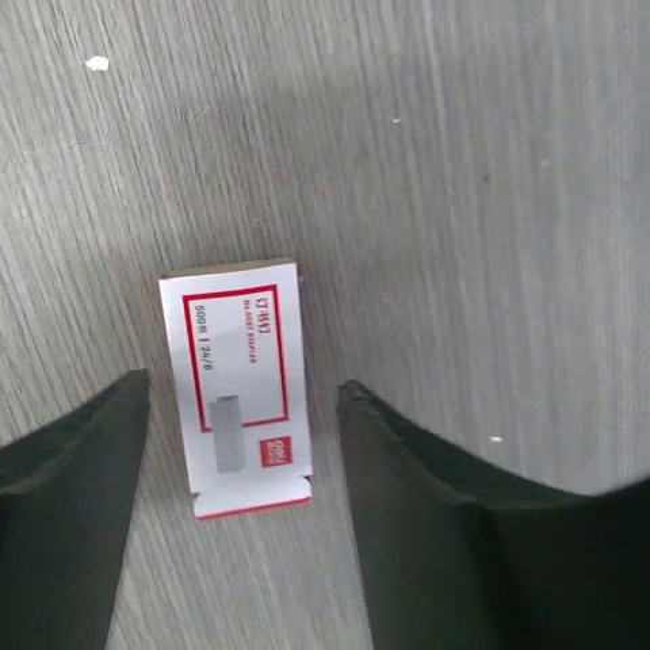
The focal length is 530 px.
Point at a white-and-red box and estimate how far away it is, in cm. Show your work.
Pixel: (232, 314)
Edge pixels: (177, 397), (303, 378)
Span in pixels = √((303 − 177)² + (397 − 378)²) = 127 px
Real span ≈ 3.7 cm
Distance = focal length × real span / span in pixels = 530 × 3.7 / 127 = 15.4 cm
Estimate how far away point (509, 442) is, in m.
0.185
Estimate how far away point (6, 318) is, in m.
0.155
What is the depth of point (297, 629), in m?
0.197
